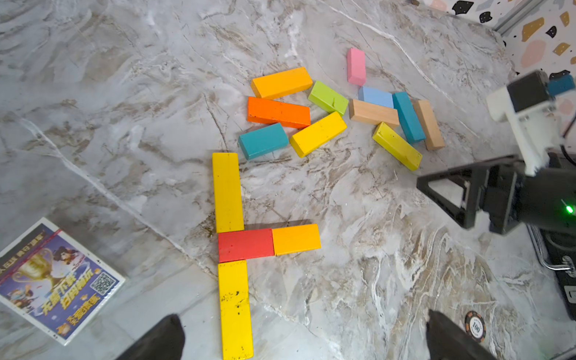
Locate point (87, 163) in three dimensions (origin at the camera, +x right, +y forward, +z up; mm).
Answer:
(-209, 274, 16)

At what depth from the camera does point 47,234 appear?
0.232m

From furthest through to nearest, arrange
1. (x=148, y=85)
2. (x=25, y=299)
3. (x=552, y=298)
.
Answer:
(x=552, y=298), (x=148, y=85), (x=25, y=299)

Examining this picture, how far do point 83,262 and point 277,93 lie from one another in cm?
27.9

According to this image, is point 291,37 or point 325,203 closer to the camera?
point 325,203

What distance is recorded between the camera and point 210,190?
0.300 metres

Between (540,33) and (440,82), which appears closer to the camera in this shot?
(440,82)

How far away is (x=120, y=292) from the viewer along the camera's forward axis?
247 millimetres

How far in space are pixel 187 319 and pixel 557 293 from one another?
2.057 feet

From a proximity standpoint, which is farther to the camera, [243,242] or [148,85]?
[148,85]

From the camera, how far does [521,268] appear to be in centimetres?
41.1

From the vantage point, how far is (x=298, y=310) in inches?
11.26

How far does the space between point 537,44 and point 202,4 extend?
2.631ft

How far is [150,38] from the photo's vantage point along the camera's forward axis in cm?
34.0

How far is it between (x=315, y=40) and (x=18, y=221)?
438 mm

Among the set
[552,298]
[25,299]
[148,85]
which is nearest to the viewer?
[25,299]

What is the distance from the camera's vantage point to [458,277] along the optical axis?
36.5 centimetres

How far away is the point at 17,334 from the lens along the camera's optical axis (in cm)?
22.0

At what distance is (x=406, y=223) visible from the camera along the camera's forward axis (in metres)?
0.368

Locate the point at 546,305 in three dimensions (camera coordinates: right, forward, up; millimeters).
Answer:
(461, 403, -209)

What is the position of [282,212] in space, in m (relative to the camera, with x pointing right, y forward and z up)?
(-0.006, 0.318, -0.040)

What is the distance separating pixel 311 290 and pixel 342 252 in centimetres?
6.3

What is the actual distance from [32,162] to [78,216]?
67 millimetres
